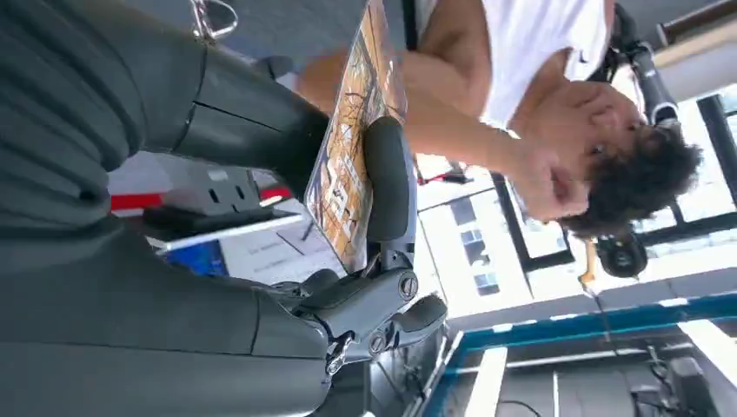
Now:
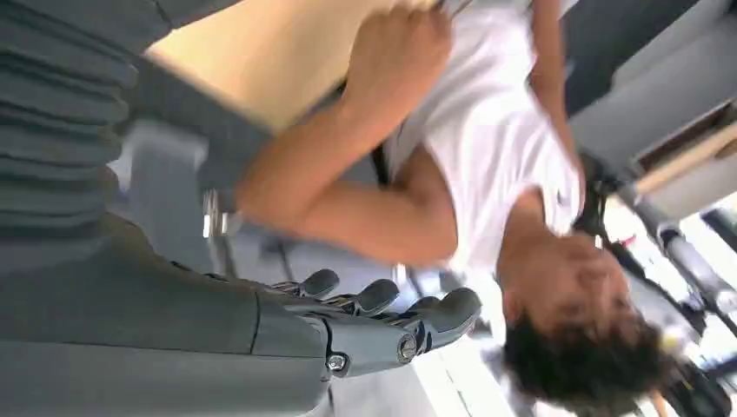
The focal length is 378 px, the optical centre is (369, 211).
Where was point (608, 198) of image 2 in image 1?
[620, 68]
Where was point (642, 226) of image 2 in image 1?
[642, 102]
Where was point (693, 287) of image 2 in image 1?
hidden
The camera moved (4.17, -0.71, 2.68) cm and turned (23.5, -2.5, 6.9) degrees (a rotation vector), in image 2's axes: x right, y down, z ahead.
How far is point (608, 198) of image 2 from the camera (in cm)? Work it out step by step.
In image 1: (620, 68)
Lens distortion: small
Corrected for the turn = (620, 68) rotated by (-23.5, 2.5, -6.9) degrees = (614, 199)
Parallax in x = 614 - 608 = 6 px, too small to triangulate
Depth by eye ≈ 167.1 cm
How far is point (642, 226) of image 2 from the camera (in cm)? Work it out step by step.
In image 1: (642, 102)
Lens distortion: small
Corrected for the turn = (642, 102) rotated by (-23.5, 2.5, -6.9) degrees = (648, 227)
Parallax in x = 648 - 642 = 6 px, too small to triangulate
Depth by eye ≈ 150.7 cm
